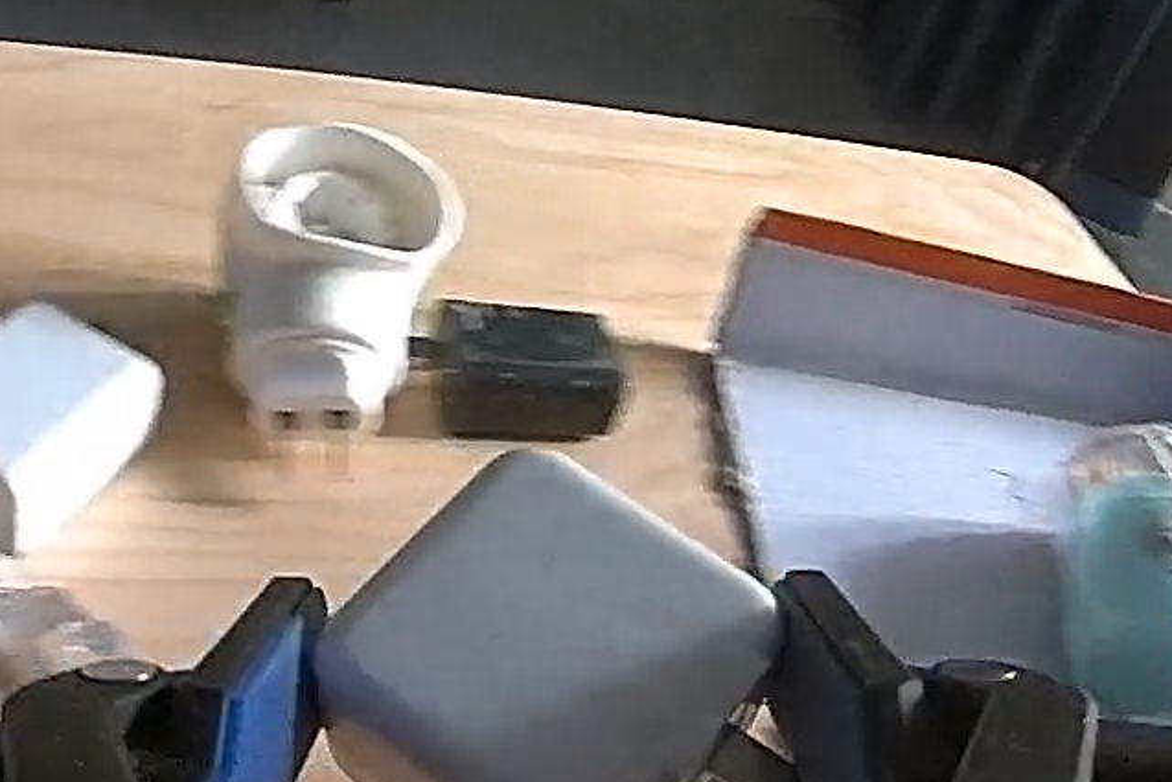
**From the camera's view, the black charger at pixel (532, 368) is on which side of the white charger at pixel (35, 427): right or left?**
right

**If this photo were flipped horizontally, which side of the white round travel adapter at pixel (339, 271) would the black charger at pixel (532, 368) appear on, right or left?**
left

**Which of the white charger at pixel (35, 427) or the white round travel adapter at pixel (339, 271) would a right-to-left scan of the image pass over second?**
the white charger

